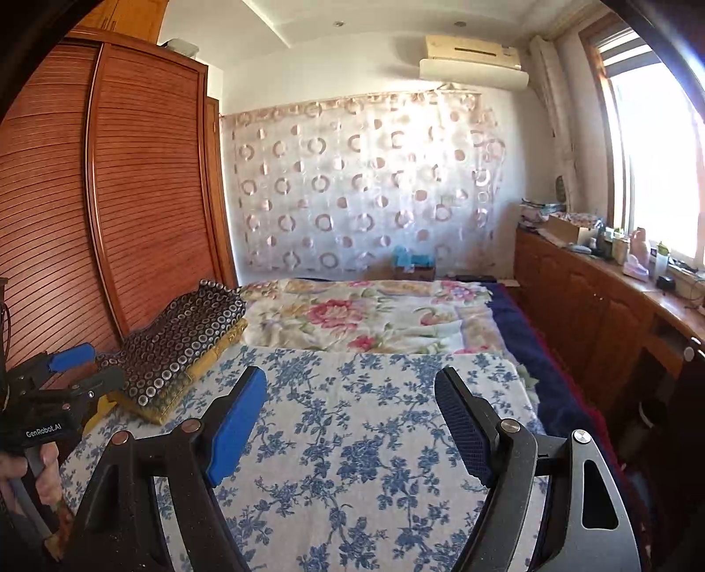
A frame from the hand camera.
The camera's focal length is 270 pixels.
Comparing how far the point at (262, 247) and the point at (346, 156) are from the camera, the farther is the point at (262, 247).
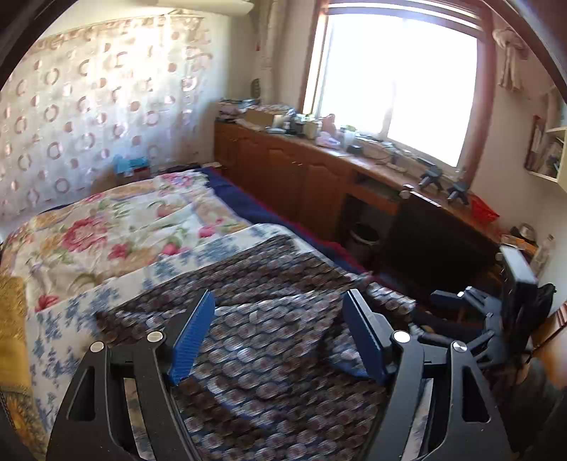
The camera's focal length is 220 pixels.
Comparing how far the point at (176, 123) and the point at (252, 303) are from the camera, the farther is the point at (176, 123).
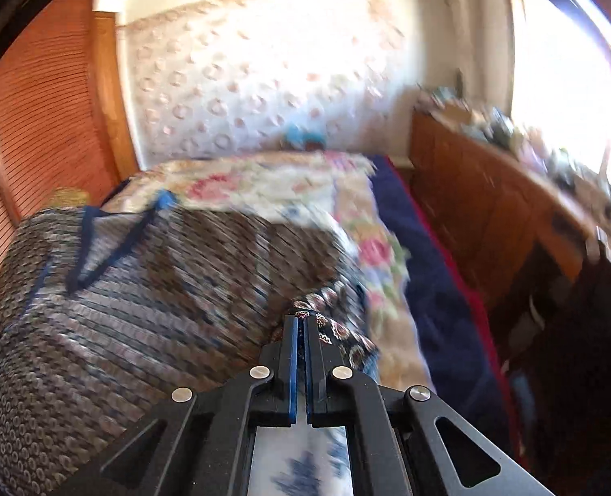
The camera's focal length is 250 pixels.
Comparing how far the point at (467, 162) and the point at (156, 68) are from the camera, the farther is the point at (156, 68).
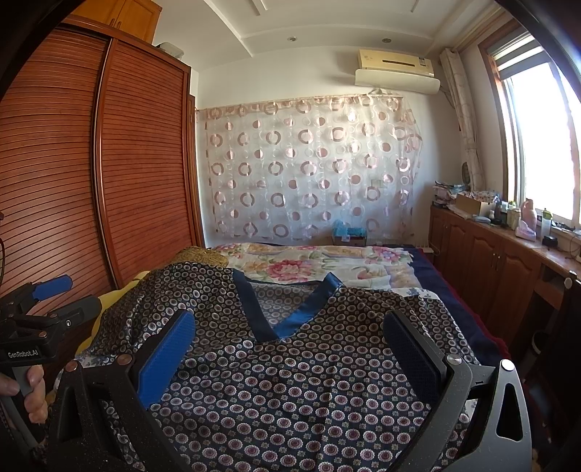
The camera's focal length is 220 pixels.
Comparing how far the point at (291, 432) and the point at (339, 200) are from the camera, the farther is the point at (339, 200).
